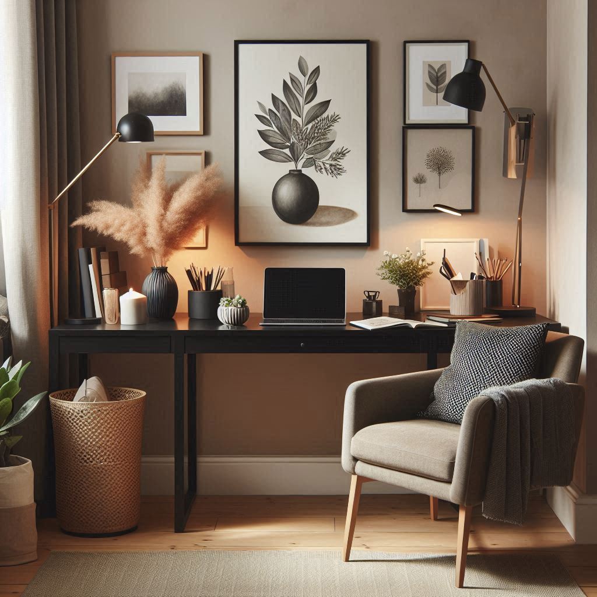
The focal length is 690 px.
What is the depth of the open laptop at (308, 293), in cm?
281.6
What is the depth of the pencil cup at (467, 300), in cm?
275.8
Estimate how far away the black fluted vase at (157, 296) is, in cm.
284.2
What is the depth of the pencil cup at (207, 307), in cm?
285.2
